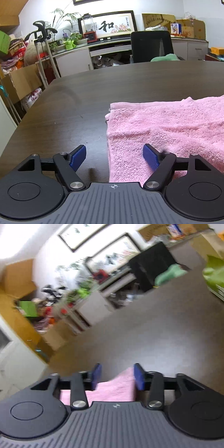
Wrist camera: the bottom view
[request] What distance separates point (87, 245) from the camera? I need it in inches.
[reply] 64.0 in
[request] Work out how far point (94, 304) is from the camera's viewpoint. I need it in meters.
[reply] 1.582 m
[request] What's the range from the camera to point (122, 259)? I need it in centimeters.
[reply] 166.8 cm
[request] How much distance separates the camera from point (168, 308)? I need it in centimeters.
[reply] 29.9 cm
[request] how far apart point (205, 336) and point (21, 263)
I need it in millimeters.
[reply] 2469 mm
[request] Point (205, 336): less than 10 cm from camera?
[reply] no
